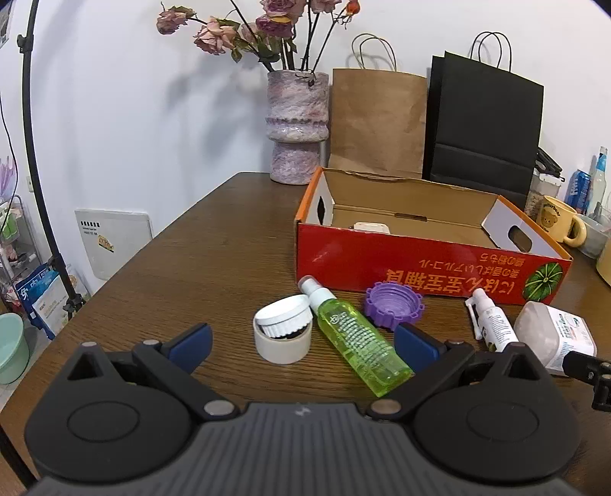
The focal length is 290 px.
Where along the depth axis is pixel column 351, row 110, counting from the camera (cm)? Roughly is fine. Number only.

54

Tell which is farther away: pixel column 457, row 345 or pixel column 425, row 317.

pixel column 425, row 317

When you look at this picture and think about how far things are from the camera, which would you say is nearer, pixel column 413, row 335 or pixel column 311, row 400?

pixel column 413, row 335

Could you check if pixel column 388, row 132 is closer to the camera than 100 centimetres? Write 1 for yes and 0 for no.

1

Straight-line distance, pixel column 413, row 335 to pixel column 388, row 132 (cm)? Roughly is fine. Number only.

52

